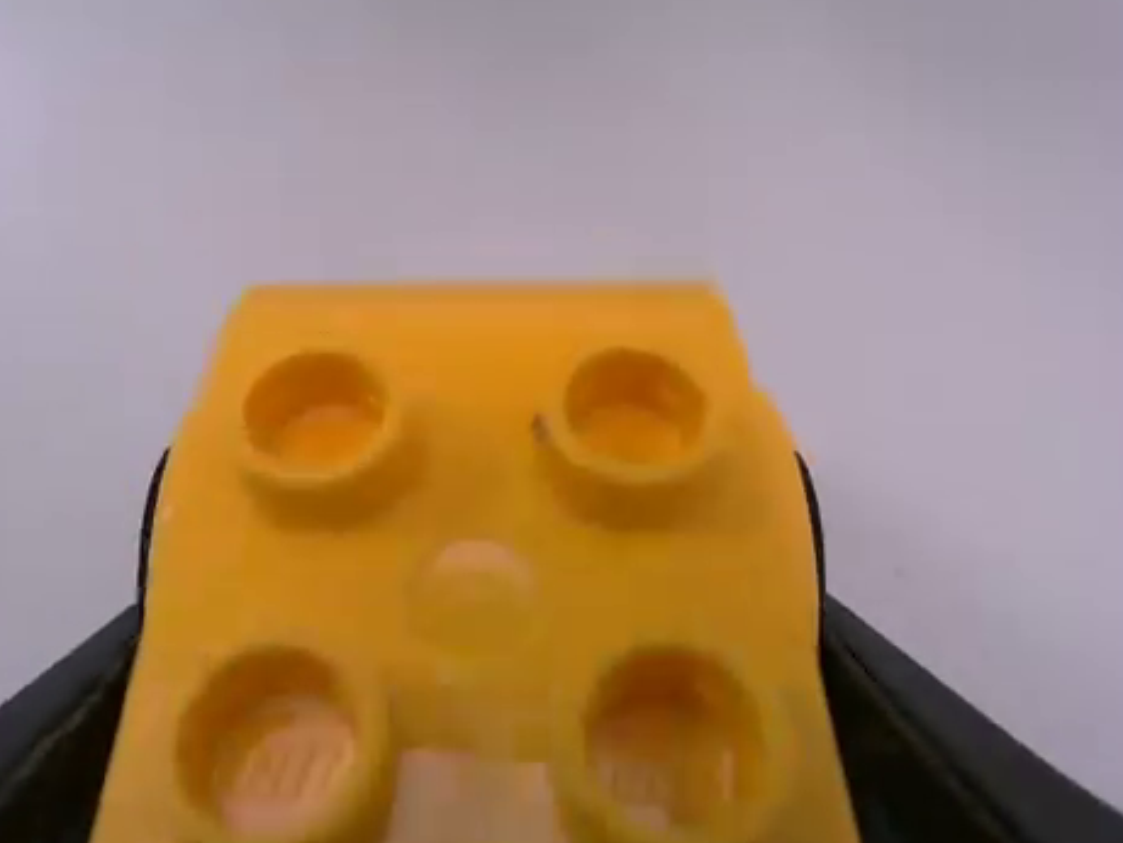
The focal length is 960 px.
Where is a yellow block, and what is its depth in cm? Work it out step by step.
Pixel: (483, 610)
Edges: (149, 582), (814, 582)
Size in pixels = 814 - 149 = 665 px
Real size ≈ 5.3 cm
Distance from the camera = focal length * real size / size in pixels = 960 * 5.3 / 665 = 7.7 cm
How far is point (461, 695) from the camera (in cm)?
7.1
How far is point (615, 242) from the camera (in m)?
0.147
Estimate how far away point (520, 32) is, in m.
0.185
